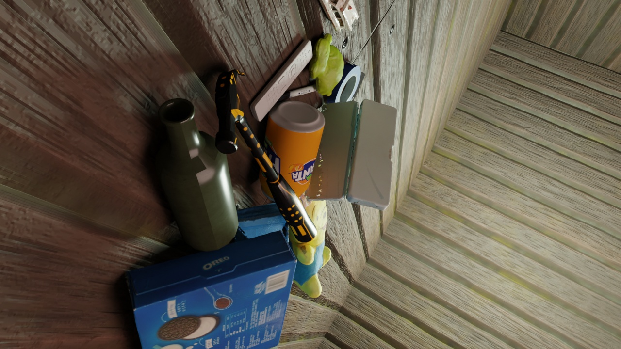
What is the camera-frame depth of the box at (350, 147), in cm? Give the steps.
Edge pixels: (366, 99), (352, 203)
Real size across the view ~ 17.2 cm
Apparent size = sqrt((366 - 352)**2 + (203 - 99)**2) = 105 px
Focal length ~ 450 px
Distance from the camera = focal length * real size / apparent size = 450 * 17.2 / 105 = 73.7 cm
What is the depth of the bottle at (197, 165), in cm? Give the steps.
Edge pixels: (179, 98), (207, 251)
Real size across the view ~ 16.4 cm
Apparent size = sqrt((207 - 179)**2 + (251 - 98)**2) = 156 px
Distance from the camera = focal length * real size / apparent size = 450 * 16.4 / 156 = 47.3 cm
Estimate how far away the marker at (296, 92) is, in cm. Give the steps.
Edge pixels: (277, 101), (316, 89)
Real size across the view ~ 6.1 cm
Apparent size = sqrt((316 - 277)**2 + (101 - 89)**2) = 41 px
Distance from the camera = focal length * real size / apparent size = 450 * 6.1 / 41 = 67.0 cm
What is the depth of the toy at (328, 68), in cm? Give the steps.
Edge pixels: (331, 37), (316, 90)
Real size across the view ~ 8.4 cm
Apparent size = sqrt((331 - 316)**2 + (90 - 37)**2) = 55 px
Distance from the camera = focal length * real size / apparent size = 450 * 8.4 / 55 = 68.7 cm
